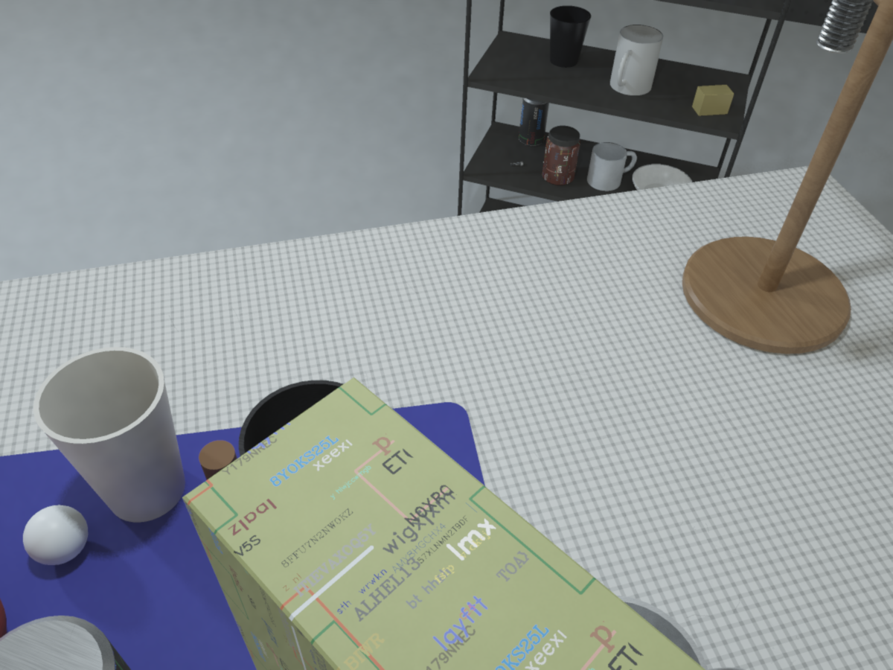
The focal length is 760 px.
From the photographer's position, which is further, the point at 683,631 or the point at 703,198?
the point at 703,198

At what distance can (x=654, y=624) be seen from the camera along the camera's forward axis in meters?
0.407

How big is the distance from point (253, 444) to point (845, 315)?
512mm

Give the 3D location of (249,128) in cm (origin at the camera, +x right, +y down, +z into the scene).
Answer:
(-62.6, -65.7, 240.3)

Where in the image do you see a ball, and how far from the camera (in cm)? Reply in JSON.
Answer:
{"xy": [55, 534], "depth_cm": 47.4}

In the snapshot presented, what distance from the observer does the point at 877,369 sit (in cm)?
63.3

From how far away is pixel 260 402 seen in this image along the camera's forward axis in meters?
0.459

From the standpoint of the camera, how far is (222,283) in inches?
27.02

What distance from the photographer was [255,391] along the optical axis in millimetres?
601

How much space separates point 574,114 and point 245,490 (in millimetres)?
2486

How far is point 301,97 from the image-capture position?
254.0cm

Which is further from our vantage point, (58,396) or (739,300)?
(739,300)

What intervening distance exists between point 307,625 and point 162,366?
48.9 centimetres

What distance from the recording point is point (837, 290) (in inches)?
26.72

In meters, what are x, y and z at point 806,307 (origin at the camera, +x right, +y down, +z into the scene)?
(0.315, -0.024, 0.662)

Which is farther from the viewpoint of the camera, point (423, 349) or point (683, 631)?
point (423, 349)

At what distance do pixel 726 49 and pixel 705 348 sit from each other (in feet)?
8.556

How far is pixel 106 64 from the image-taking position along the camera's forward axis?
2.666 meters
